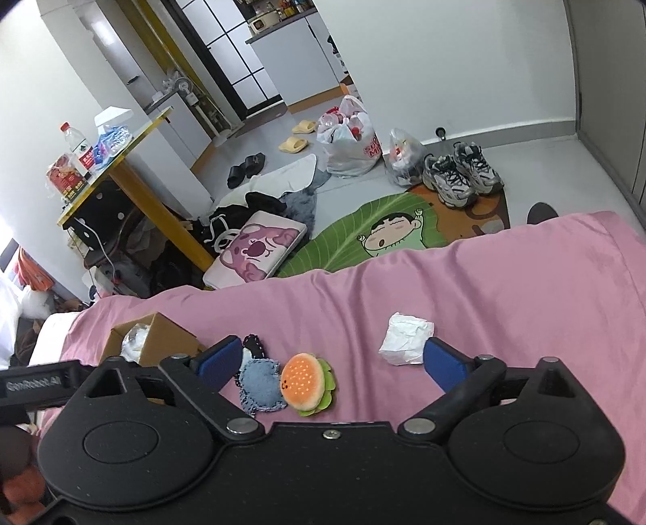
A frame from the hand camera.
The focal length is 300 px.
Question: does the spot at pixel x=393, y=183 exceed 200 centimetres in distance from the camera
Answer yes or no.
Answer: no

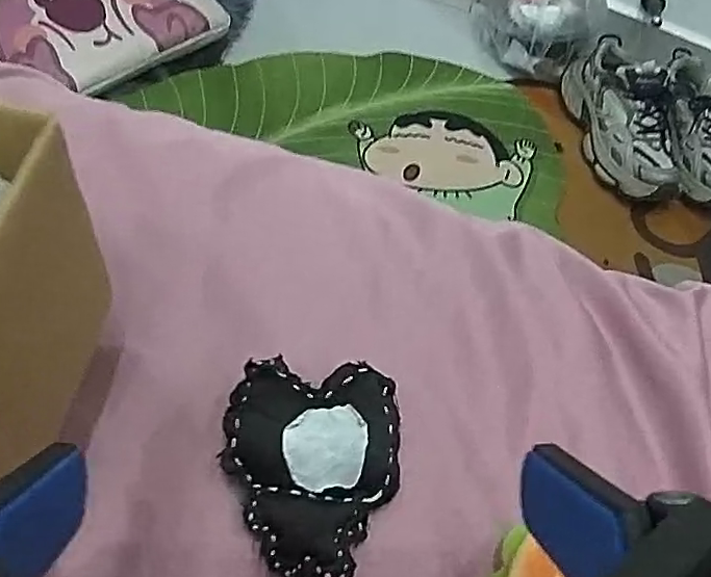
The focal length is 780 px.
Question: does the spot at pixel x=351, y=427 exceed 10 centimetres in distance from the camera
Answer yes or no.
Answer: yes

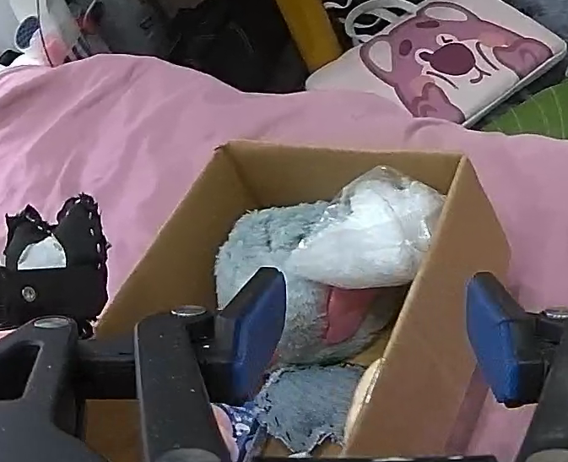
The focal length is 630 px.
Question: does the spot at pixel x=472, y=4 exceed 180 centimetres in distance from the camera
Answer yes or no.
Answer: no

